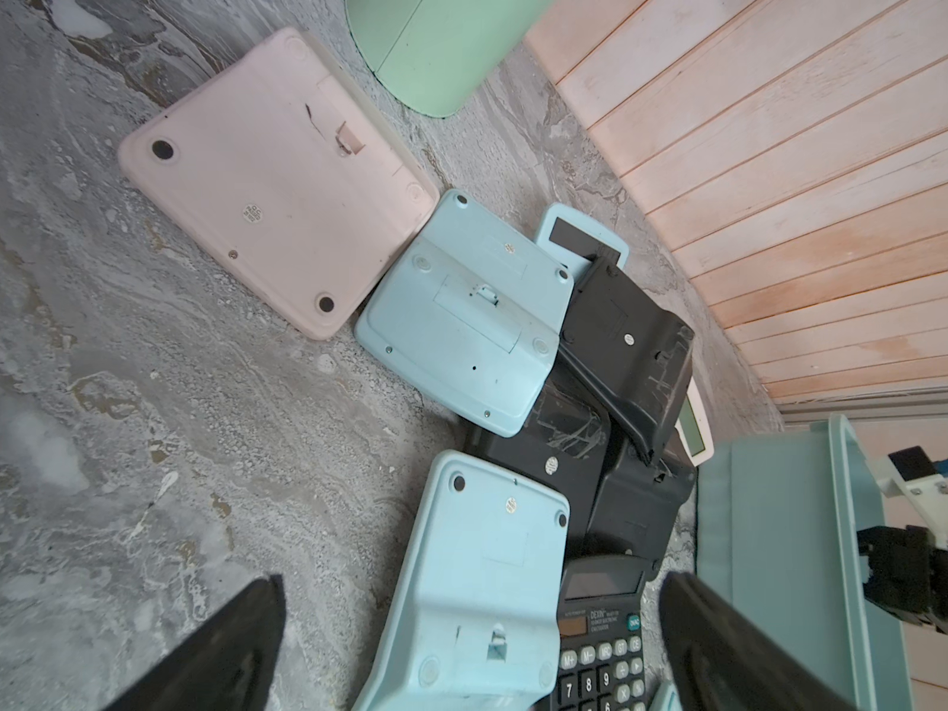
Question: Report the horizontal and vertical correction that brings the gripper in line with the black calculator near 602,682.
[1] right 93 millimetres; up 229 millimetres
[2] left 93 millimetres; down 229 millimetres
[3] left 93 millimetres; up 229 millimetres
[4] right 93 millimetres; down 229 millimetres
Answer: [4]

Question: 200 millimetres forward along the gripper axis — would that still leave it short of the black calculator near 602,682?
[1] No
[2] Yes
Answer: [1]

